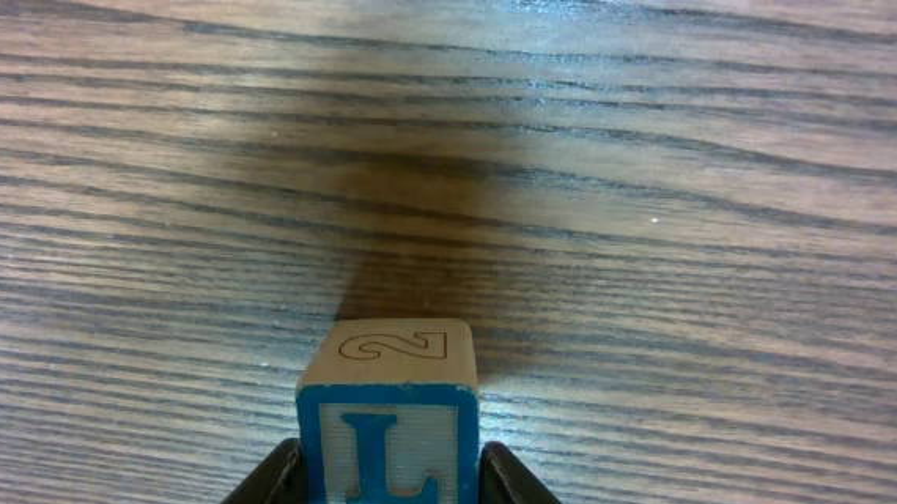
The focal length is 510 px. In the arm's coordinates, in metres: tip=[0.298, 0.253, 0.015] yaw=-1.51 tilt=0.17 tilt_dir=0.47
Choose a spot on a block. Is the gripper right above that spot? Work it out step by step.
Block: at (387, 385)
Spot straight below the gripper: (391, 468)
Gap right in the image ≈ -0.001 m
Gap up in the image ≈ 0.021 m
Image right, in the arm's axes = (cos(yaw), sin(yaw)) = (cos(-1.51), sin(-1.51)) = (0.061, -0.998)
Image up, in the arm's axes = (-sin(yaw), cos(yaw)) = (0.998, 0.061)
Move = gap right * image right + gap up * image up = -0.001 * (0.061, -0.998) + 0.021 * (0.998, 0.061) = (0.021, 0.002) m
Goal = tip + move = (0.298, 0.253) + (0.021, 0.002) = (0.319, 0.255) m
Distance to move = sqrt(0.021^2 + 0.002^2) = 0.021 m
Lined up (within 0.02 m)? 0.021 >= 0.02, so no
